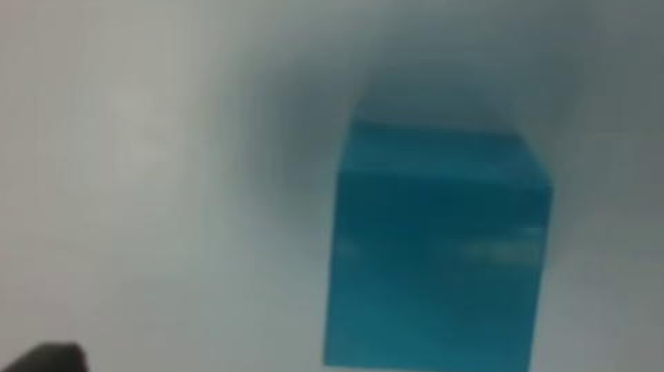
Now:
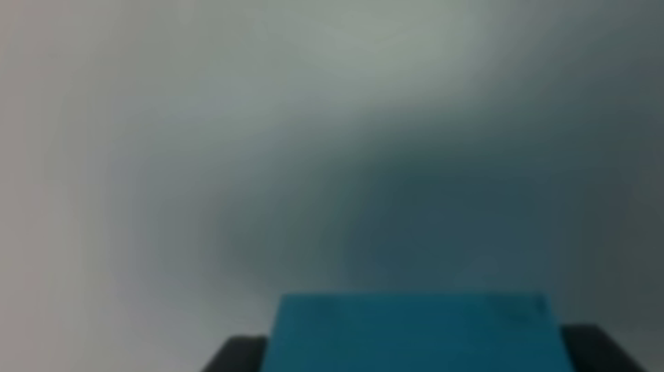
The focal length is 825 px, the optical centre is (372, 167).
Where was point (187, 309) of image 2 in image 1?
out of view
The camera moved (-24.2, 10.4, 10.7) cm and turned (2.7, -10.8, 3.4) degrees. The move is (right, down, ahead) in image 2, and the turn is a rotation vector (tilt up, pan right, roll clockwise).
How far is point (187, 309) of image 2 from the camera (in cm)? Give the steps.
Same point in image 1: out of view, so can't triangulate
Depth ≈ 17.3 cm
